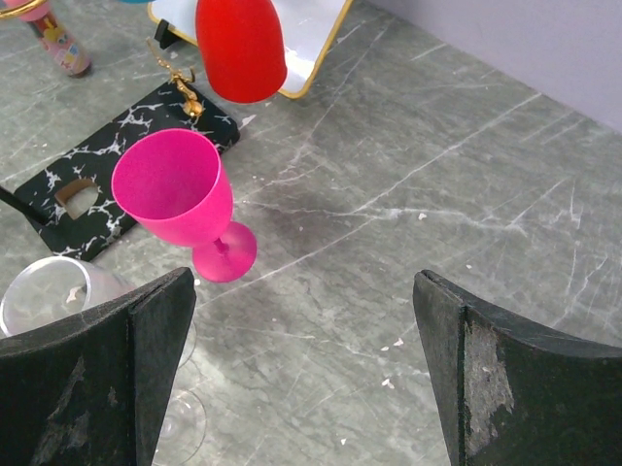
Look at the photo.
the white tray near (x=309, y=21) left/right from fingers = 1cm to the left.
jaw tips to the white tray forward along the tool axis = 42cm.
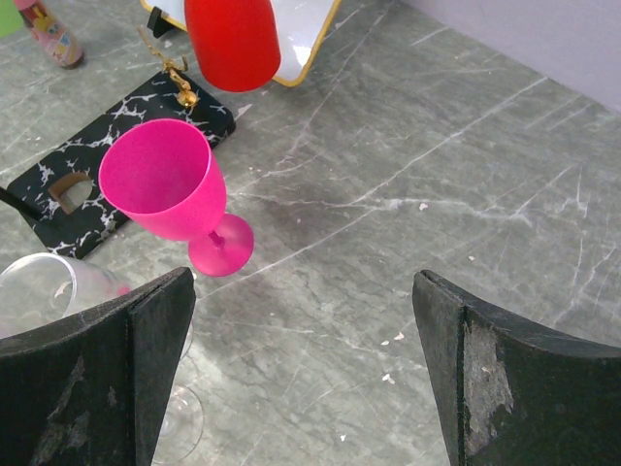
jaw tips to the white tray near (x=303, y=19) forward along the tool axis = 41cm.
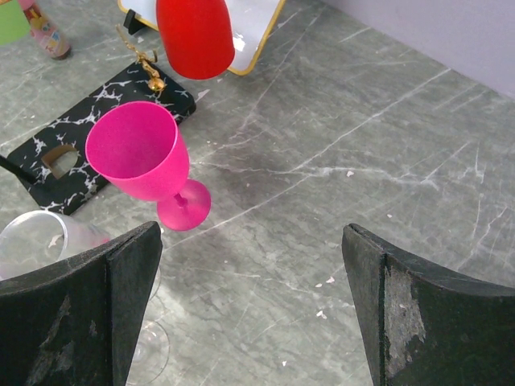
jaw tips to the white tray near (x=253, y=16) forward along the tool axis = 41cm.
